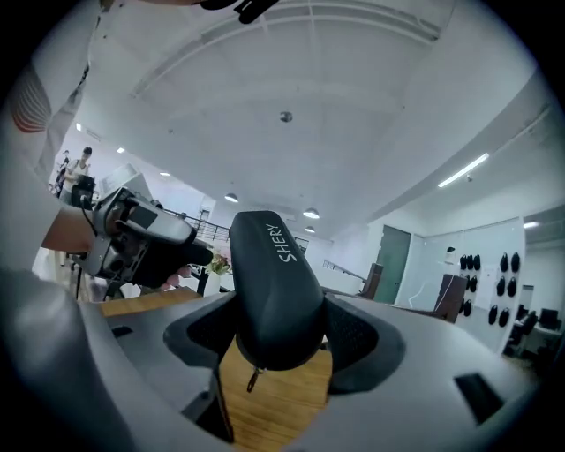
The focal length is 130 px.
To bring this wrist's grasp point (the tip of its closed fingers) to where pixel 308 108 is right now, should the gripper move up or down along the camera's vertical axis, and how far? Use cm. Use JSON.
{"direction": "up", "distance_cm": 220.9}

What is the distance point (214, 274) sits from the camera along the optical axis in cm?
60.0

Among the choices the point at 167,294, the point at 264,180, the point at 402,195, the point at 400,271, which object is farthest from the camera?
the point at 264,180

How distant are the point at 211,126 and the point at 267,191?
10.493 feet

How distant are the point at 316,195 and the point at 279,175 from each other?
1522 mm

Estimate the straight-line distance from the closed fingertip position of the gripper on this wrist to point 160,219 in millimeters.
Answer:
131

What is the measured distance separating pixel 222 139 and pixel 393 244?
5.244 meters

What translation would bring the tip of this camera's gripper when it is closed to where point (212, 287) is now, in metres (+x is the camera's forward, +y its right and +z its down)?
(0.488, -0.341, 0.241)

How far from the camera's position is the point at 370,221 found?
253.8 cm

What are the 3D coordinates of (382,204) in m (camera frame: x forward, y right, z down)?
(1.777, 1.571, -0.378)

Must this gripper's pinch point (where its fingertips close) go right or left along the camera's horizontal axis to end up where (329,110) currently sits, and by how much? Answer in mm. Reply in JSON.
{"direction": "right", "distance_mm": 844}

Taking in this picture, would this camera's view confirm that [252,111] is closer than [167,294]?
No

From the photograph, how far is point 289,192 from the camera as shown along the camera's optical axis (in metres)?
5.125

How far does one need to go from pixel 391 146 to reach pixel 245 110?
2811 mm

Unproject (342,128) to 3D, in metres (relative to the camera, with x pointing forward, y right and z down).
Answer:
(2.068, 1.148, -1.911)

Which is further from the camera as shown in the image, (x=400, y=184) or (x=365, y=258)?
(x=365, y=258)

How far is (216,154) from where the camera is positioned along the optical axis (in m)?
3.835

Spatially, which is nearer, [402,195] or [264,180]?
[402,195]

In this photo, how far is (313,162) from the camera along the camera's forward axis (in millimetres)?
3253

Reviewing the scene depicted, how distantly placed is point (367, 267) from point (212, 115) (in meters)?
5.097

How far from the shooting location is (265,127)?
2559 mm

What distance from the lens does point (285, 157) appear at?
132.32 inches

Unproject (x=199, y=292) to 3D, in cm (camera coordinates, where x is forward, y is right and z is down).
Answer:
(74.4, -53.4, 41.9)

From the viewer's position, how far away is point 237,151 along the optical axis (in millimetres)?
3534

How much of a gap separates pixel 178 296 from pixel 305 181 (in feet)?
13.875

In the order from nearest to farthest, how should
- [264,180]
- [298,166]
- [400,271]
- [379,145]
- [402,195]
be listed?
1. [402,195]
2. [379,145]
3. [400,271]
4. [298,166]
5. [264,180]

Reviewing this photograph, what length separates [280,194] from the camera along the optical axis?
18.036 feet
